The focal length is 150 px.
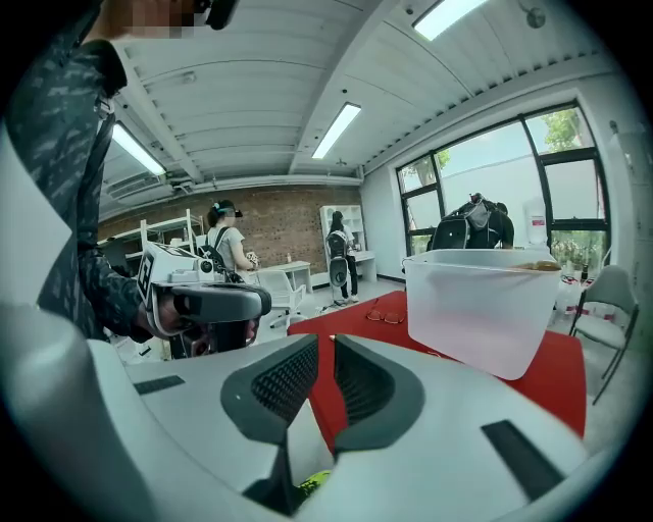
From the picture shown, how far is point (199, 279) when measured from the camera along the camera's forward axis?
6.64 inches

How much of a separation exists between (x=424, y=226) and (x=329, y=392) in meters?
3.530

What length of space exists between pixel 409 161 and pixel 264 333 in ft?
13.940

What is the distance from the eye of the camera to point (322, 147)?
211.2cm

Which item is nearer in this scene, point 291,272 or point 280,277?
point 280,277

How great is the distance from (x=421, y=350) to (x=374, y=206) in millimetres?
3967

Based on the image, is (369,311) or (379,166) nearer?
(369,311)

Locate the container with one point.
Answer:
[490, 306]

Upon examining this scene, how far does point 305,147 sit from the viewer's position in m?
2.579

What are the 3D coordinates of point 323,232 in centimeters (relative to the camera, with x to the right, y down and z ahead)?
(-0.3, -69.4, 380.2)

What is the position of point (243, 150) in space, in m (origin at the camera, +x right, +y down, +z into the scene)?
(-1.448, -1.988, 2.253)

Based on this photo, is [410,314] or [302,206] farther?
[302,206]

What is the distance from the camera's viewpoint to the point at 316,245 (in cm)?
386.6

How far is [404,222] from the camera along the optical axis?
10.965 feet

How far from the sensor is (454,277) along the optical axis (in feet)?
0.937

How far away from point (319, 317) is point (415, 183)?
3.562 m

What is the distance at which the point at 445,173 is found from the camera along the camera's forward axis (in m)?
2.229

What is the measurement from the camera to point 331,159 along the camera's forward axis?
10.494 ft
